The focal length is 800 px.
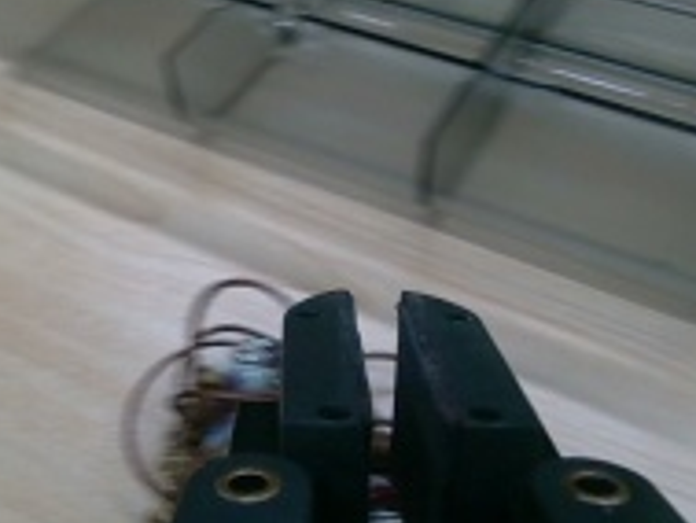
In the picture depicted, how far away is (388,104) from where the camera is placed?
0.649 ft

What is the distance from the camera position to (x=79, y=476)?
0.441 feet

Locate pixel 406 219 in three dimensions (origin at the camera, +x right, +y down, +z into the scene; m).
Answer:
(0.012, -0.009, 0.174)

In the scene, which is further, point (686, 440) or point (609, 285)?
point (609, 285)

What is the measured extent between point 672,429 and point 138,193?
0.120 meters

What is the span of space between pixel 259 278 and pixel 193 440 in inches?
2.07

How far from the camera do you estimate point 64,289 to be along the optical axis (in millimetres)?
162

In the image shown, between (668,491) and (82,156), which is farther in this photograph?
(82,156)

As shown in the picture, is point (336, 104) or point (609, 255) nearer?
point (609, 255)

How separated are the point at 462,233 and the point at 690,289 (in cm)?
4.6

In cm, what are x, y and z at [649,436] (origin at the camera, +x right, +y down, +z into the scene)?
(5.2, 3.1, 14.0)

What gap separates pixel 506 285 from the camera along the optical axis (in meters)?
0.162

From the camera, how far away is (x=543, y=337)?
153 mm

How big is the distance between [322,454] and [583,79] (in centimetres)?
15.6

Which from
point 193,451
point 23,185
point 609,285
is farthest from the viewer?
point 23,185

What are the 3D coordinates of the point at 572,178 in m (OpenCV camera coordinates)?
(0.049, -0.018, 0.181)

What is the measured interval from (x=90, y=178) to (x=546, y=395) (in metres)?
0.111

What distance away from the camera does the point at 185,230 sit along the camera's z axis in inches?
6.78

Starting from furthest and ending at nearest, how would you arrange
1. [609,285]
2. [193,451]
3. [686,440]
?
[609,285]
[686,440]
[193,451]

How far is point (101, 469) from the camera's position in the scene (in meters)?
0.135

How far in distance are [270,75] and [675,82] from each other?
0.099 m

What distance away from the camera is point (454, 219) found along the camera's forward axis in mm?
173

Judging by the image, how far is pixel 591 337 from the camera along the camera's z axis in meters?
0.153
